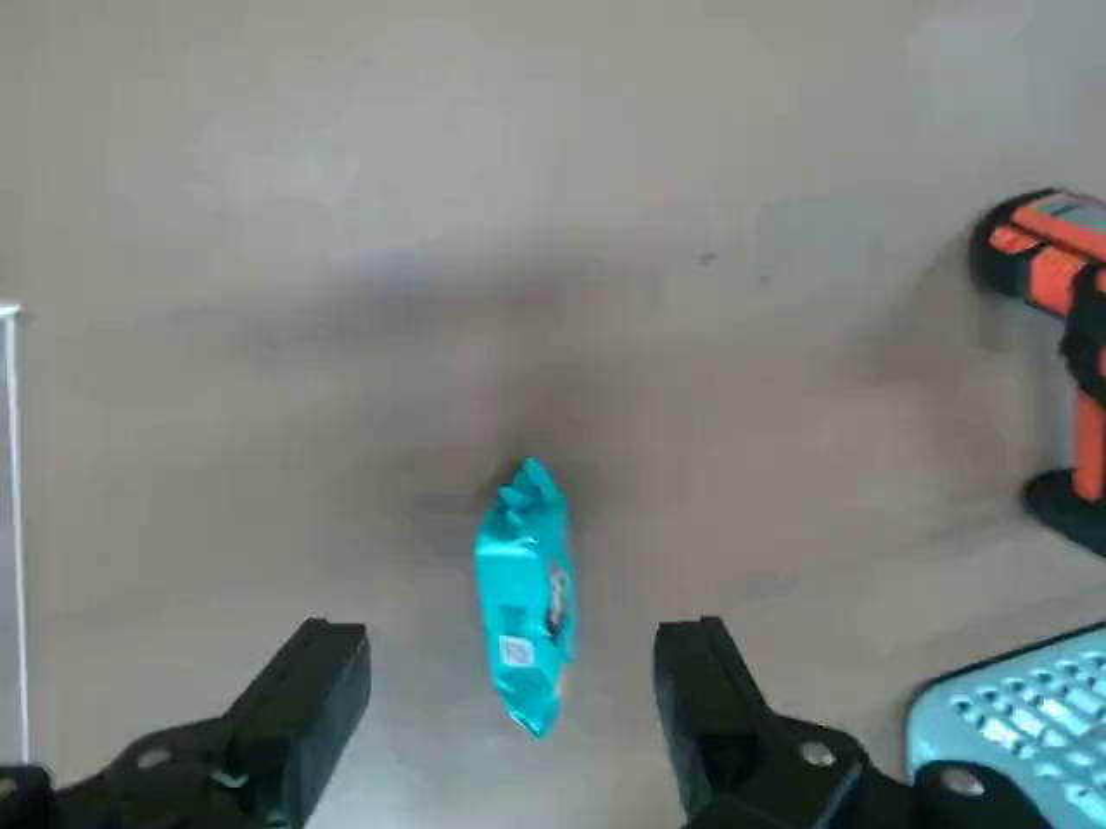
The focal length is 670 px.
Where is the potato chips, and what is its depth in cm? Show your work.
Pixel: (527, 596)
Endpoints: (515, 469), (539, 736)
Apparent span = sqrt((539 - 515)^2 + (736 - 469)^2) = 268 px
True span ≈ 13.0 cm
Depth = focal length * true span / apparent span = 670 * 13.0 / 268 = 32.5 cm
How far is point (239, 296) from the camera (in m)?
0.295
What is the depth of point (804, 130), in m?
0.324
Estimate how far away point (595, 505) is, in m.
0.354
